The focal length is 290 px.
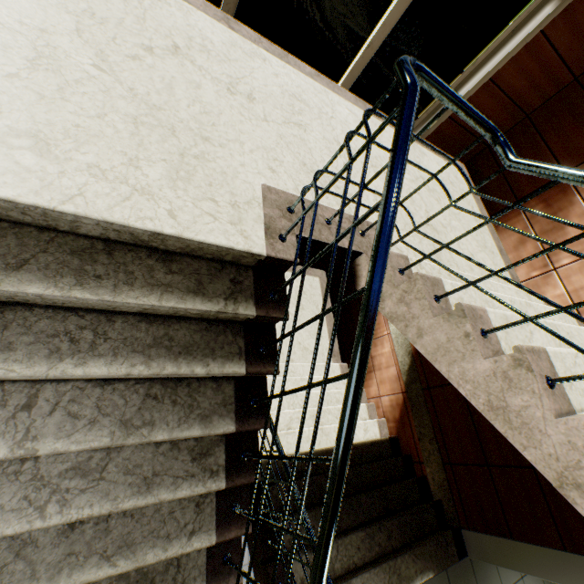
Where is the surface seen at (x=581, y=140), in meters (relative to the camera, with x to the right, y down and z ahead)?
(3.25, -1.70, 3.28)

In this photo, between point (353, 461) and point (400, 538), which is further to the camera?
point (353, 461)

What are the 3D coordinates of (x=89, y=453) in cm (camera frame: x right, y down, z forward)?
(-100, 80, 145)

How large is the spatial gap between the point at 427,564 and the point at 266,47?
566 cm

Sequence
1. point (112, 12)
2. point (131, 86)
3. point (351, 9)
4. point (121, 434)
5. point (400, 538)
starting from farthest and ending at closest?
point (400, 538)
point (351, 9)
point (112, 12)
point (131, 86)
point (121, 434)

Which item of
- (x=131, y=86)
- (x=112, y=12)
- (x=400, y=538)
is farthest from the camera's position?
(x=400, y=538)

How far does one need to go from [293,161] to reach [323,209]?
0.43 meters

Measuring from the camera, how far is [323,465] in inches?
154

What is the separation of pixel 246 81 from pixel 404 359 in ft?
14.3

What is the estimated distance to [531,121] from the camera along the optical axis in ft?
12.2

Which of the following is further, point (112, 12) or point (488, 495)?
point (488, 495)

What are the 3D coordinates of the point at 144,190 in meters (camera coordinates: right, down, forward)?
(-0.71, -0.49, 1.41)

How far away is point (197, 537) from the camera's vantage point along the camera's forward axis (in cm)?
167

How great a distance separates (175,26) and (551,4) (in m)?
3.45

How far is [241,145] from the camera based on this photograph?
1.92m

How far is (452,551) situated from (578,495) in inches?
143

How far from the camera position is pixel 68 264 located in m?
1.27

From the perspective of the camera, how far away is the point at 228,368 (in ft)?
5.34

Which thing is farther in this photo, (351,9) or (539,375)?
(351,9)

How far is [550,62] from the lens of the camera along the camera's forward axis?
3199 mm

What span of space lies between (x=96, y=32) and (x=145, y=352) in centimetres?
184

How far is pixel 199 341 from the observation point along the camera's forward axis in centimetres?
160

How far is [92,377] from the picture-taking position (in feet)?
4.27
